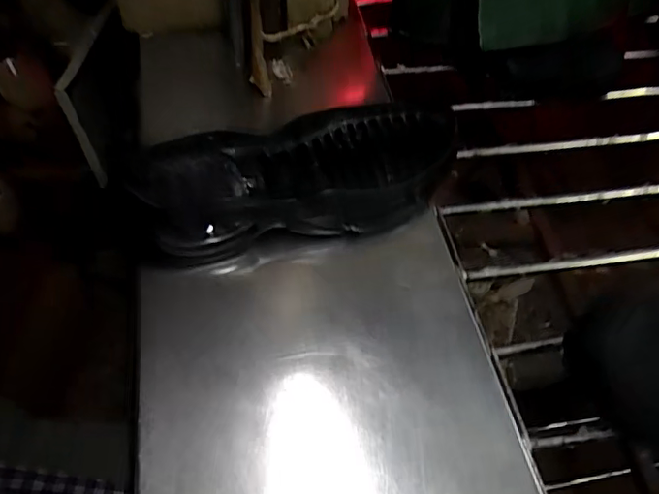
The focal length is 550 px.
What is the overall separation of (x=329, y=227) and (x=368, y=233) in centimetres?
3.3

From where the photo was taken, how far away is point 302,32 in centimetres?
55.2

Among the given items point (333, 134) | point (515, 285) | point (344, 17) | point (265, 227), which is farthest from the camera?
point (515, 285)

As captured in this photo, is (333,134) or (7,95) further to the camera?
(7,95)

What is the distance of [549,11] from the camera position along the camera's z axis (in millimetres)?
623

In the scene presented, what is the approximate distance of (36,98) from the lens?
88.2 cm

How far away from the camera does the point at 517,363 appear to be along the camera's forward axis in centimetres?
66.1

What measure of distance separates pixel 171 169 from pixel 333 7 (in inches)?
10.05

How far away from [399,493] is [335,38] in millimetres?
459

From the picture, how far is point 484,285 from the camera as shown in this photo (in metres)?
0.686

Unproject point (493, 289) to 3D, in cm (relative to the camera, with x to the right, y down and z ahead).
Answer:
(21.4, 5.5, 72.0)

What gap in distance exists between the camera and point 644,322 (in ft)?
1.164

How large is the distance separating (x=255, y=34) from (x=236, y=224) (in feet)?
0.584

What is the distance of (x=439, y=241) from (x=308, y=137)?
0.262 metres

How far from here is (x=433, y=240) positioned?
0.660 metres

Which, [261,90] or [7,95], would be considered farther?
[7,95]

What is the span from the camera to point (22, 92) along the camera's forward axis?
2.864ft

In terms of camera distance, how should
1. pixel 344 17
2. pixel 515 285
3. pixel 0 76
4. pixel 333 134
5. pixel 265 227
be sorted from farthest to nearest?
pixel 0 76 → pixel 515 285 → pixel 344 17 → pixel 333 134 → pixel 265 227

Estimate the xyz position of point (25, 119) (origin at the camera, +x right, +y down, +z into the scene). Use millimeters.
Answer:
(-506, -212, 920)

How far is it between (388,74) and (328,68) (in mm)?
68

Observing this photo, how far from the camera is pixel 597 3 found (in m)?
0.654

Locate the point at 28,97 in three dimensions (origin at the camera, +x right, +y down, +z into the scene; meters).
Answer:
(-0.482, -0.240, 0.885)

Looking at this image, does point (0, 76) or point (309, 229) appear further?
point (0, 76)
